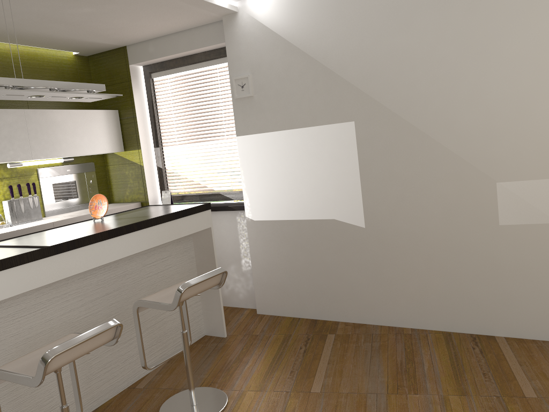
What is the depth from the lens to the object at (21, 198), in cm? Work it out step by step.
Opposite edges: (18, 184), (22, 212)
Real size across the line of sight ≈ 25.4 cm
Size in the image = sqrt((22 - 18)^2 + (212 - 184)^2) = 28 px
Focal length ≈ 480 px
Distance from the camera = focal length * real size / size in the image = 480 * 25.4 / 28 = 435.4 cm
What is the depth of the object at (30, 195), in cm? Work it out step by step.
Opposite edges: (28, 183), (32, 208)
Real size across the line of sight ≈ 23.1 cm
Size in the image = sqrt((32 - 28)^2 + (208 - 183)^2) = 25 px
Distance from the camera = focal length * real size / size in the image = 480 * 23.1 / 25 = 443.5 cm
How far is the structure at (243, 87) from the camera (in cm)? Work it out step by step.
Opposite edges: (242, 75), (244, 97)
Real size across the line of sight ≈ 18.6 cm
Size in the image = sqrt((244 - 242)^2 + (97 - 75)^2) = 22 px
Distance from the camera = focal length * real size / size in the image = 480 * 18.6 / 22 = 405.8 cm
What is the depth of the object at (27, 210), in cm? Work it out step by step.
Opposite edges: (4, 213), (40, 207)
Real size across the line of sight ≈ 33.1 cm
Size in the image = sqrt((40 - 4)^2 + (213 - 207)^2) = 36 px
Distance from the camera = focal length * real size / size in the image = 480 * 33.1 / 36 = 441.3 cm
